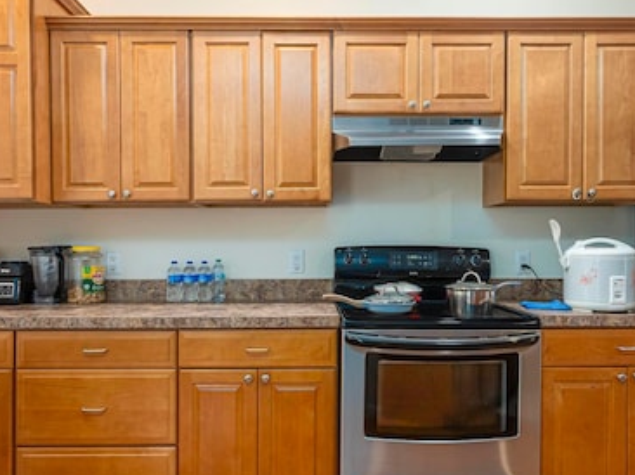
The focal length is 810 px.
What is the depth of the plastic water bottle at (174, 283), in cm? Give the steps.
Edges: (174, 259), (174, 302)
True size ≈ 19.6 cm
Size in pixels = 302 − 259 = 43 px
Distance from the camera = focal length × true size ÷ size in pixels = 810 × 19.6 ÷ 43 = 369.2 cm
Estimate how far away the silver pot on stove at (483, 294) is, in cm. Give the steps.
Edges: (458, 318), (514, 280)
True size ≈ 26.4 cm
Size in pixels = √((514 − 458)² + (318 − 280)²) = 68 px
Distance from the camera = focal length × true size ÷ size in pixels = 810 × 26.4 ÷ 68 = 314.5 cm
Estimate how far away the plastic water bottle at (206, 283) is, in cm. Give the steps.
Edges: (205, 259), (205, 302)
True size ≈ 19.3 cm
Size in pixels = 302 − 259 = 43 px
Distance from the camera = focal length × true size ÷ size in pixels = 810 × 19.3 ÷ 43 = 363.6 cm
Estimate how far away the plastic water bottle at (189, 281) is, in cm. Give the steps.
Edges: (189, 260), (190, 302)
True size ≈ 19.1 cm
Size in pixels = √((190 − 189)² + (302 − 260)²) = 42 px
Distance from the camera = focal length × true size ÷ size in pixels = 810 × 19.1 ÷ 42 = 368.4 cm
